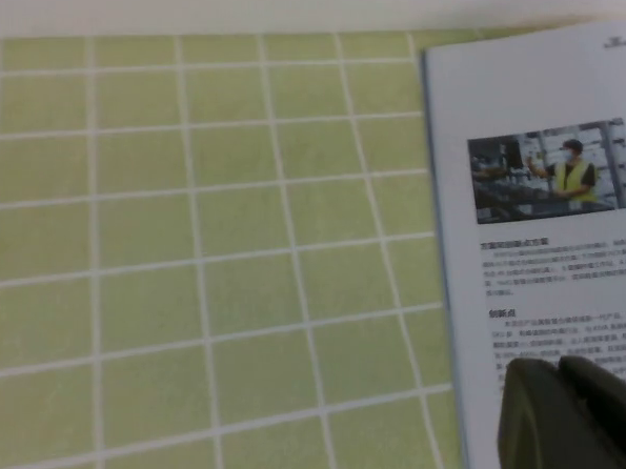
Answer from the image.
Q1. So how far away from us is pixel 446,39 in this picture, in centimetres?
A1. about 45.9 cm

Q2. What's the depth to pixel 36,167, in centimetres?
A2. about 34.3 cm

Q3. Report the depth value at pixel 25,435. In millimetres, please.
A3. about 275 mm

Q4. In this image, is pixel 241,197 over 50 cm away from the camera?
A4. no

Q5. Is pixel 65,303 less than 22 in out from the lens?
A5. yes

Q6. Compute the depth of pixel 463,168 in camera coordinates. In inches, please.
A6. about 15.9 in

